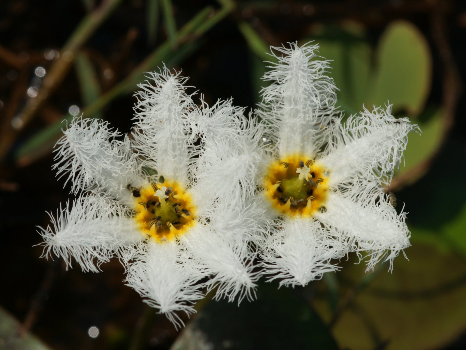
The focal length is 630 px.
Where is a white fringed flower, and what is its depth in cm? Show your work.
Position in the image: (166, 201)
Edges: (140, 86), (192, 311)
Size in the image = sqrt((192 - 140)**2 + (311 - 86)**2) = 231 px
Real size ~ 1.4 cm
Distance = focal length * real size / size in the image = 630 * 1.4 / 231 = 3.8 cm
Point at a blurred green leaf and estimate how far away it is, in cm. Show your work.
Position in the image: (132, 80)
Edges: (18, 160), (230, 5)
Size in the image = sqrt((230 - 18)**2 + (160 - 5)**2) = 263 px
Real size ~ 2.0 cm
Distance = focal length * real size / size in the image = 630 * 2.0 / 263 = 4.8 cm
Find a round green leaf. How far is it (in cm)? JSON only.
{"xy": [402, 69], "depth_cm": 5.2}
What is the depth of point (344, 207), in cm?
4.0
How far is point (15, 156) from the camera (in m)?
0.051
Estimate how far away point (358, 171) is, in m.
0.040
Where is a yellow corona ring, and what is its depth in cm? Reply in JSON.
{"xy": [296, 185], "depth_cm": 4.1}
